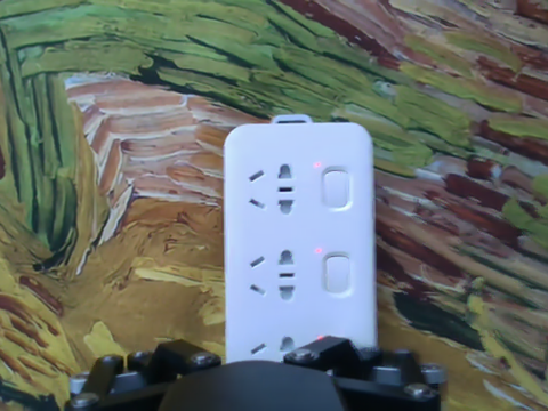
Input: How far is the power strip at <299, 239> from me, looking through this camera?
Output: 24.4 cm
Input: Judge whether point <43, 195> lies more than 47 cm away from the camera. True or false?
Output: False
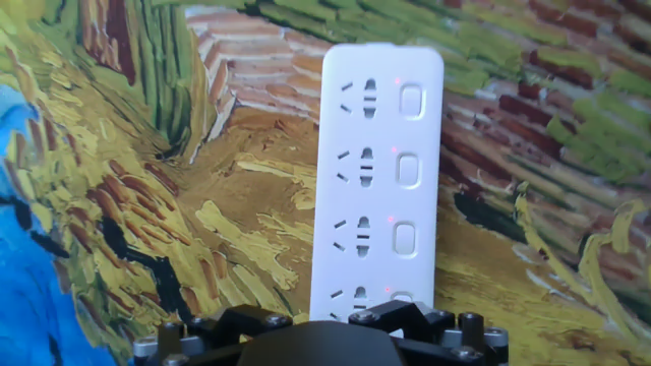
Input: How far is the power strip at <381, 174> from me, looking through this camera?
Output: 27.7 cm
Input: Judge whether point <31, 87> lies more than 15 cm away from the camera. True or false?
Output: True
